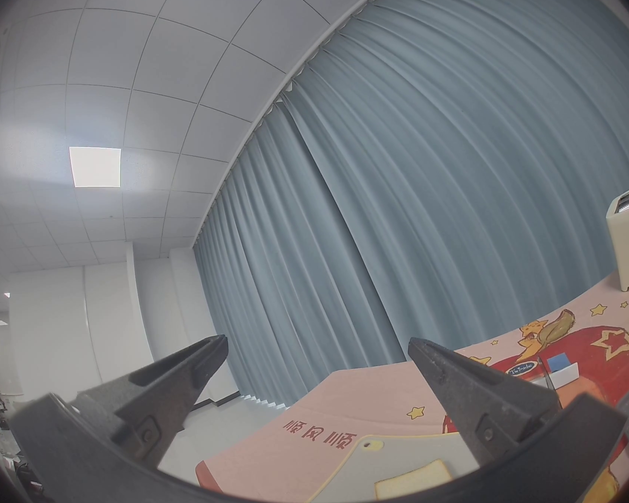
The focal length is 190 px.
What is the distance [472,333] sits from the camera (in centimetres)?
75.3

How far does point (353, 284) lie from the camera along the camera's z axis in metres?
1.160

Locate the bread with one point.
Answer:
(412, 478)

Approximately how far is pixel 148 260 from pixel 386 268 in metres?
4.073

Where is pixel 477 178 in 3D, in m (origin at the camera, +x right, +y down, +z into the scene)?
(0.752, -0.332, 0.687)

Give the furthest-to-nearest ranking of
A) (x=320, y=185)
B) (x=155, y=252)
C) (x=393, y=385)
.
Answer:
(x=155, y=252), (x=320, y=185), (x=393, y=385)

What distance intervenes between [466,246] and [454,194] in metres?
0.251

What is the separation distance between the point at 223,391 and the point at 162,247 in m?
2.696

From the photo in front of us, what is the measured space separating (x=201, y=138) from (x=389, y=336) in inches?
93.16

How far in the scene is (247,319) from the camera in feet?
6.909

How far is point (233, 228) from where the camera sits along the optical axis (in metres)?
2.187

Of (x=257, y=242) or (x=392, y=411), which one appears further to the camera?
(x=257, y=242)

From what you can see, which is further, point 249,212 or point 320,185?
point 249,212

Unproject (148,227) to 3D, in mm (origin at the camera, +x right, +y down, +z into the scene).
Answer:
(-2494, -338, 2348)

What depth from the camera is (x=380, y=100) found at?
0.928 m

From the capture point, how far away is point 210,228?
2.709 meters

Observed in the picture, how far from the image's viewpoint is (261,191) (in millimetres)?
1742

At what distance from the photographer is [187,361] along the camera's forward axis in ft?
0.207
